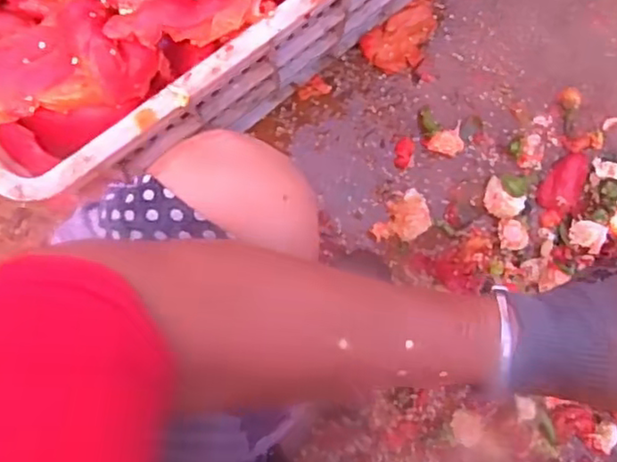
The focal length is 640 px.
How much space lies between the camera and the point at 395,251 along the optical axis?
0.762 metres

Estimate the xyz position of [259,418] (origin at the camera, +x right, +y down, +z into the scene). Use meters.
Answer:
(-0.024, 0.103, 0.372)

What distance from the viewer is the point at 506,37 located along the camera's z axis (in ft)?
2.520

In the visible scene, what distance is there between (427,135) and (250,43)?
1.114 ft

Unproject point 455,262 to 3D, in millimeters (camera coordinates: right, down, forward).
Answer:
(171, 35, 725)

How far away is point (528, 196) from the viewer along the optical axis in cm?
76.5

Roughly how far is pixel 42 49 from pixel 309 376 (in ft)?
1.090

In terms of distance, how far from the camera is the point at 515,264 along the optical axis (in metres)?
0.755

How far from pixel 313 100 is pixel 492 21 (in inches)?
9.72

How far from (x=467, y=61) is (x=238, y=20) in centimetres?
39.2

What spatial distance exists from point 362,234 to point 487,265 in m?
0.150

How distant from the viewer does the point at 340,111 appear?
0.761 metres

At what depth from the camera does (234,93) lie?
0.579 m

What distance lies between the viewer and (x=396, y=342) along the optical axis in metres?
0.287

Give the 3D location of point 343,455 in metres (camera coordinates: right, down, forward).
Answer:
(0.046, 0.257, 0.765)

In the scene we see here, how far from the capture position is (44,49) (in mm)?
477

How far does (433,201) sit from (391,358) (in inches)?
19.45

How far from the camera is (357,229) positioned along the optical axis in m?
0.766
